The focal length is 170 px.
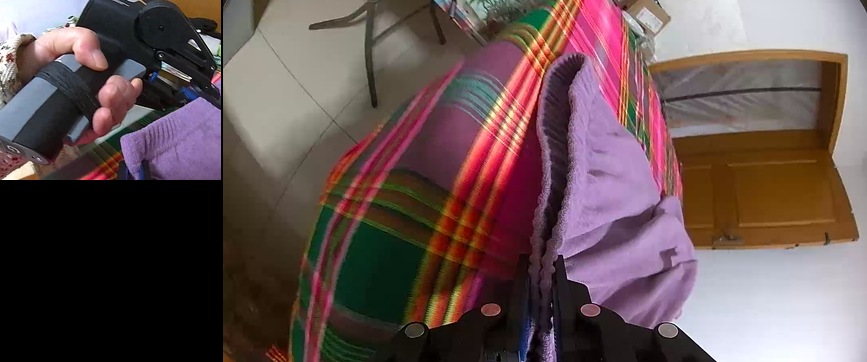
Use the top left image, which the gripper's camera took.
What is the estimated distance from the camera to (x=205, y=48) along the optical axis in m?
0.141

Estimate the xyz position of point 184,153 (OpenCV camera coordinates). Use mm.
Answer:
(68, 57, 141)

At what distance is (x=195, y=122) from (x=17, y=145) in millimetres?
167

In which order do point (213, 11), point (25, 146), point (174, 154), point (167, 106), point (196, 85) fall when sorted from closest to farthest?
point (25, 146) < point (174, 154) < point (196, 85) < point (167, 106) < point (213, 11)

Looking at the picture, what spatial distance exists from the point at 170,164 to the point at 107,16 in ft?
0.435

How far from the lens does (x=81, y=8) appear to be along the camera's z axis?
119.1 centimetres

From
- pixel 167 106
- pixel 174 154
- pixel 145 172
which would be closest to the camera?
pixel 145 172

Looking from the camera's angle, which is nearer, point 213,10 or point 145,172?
point 145,172

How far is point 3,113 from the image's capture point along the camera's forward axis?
7.3 centimetres

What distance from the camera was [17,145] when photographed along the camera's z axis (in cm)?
7.0

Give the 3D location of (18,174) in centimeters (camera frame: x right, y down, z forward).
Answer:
(-32.2, 26.3, 47.4)

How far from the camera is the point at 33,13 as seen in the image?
1.047m

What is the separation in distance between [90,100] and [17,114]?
0.132ft

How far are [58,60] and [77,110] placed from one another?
0.035 meters

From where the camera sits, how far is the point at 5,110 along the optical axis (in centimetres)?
7.5

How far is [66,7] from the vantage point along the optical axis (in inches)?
44.67

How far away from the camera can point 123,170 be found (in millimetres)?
105

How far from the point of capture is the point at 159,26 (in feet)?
0.414

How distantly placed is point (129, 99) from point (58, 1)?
4.062 feet

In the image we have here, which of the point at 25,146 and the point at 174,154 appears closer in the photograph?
the point at 25,146

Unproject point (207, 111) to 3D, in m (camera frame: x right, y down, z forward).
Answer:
(0.112, 0.022, 0.176)

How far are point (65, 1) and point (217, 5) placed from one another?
39.37 inches

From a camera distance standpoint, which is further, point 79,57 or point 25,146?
point 79,57
